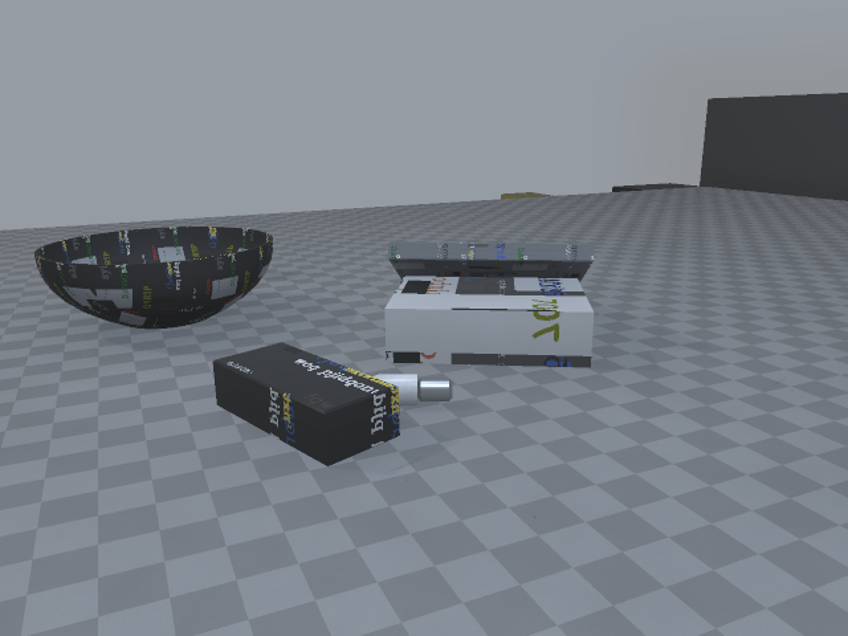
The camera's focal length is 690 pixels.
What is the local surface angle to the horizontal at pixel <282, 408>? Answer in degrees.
About 90°.

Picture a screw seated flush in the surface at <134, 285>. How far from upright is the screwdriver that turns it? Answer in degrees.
About 74°.

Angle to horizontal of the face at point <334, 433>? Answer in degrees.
About 90°.

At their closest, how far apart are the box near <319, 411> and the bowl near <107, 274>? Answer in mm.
About 84 millimeters.

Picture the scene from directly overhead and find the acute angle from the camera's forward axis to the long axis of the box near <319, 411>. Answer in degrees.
About 44°.

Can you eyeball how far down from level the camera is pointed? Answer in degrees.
About 16°.

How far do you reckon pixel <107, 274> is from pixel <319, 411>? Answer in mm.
About 175 millimeters.

